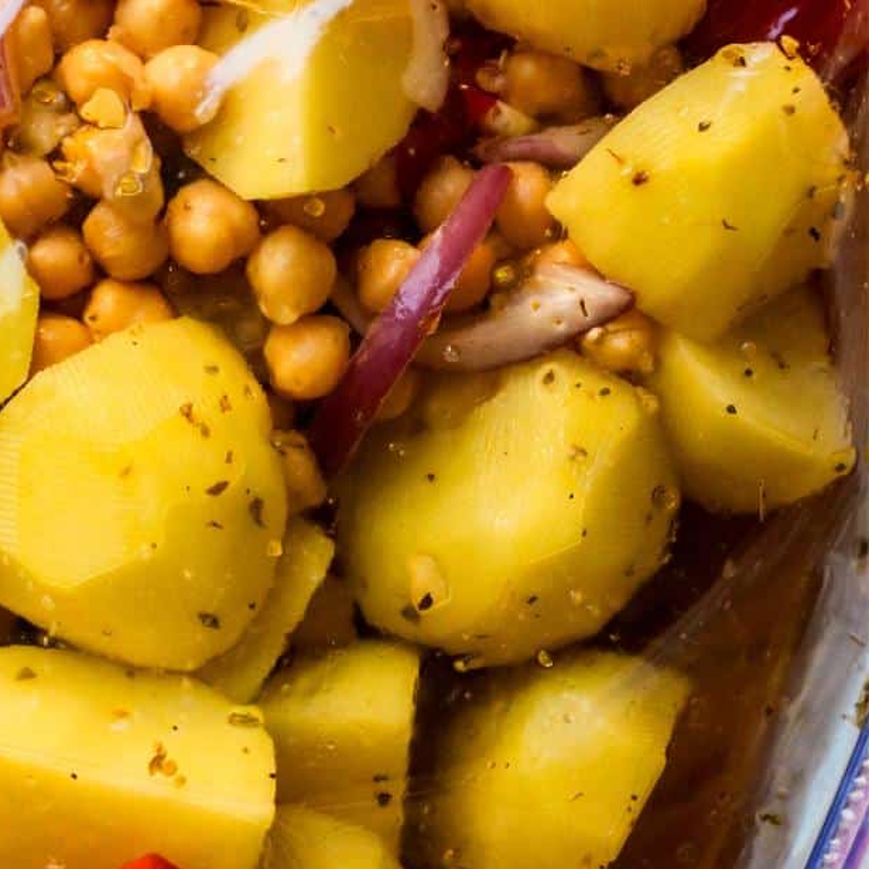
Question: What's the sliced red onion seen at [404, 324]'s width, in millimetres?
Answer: 6 millimetres

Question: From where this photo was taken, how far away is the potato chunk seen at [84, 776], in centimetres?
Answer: 46.0 centimetres

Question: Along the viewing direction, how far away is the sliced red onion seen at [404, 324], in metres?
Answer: 0.469 metres

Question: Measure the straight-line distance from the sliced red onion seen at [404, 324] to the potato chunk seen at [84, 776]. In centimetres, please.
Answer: 7.0 centimetres

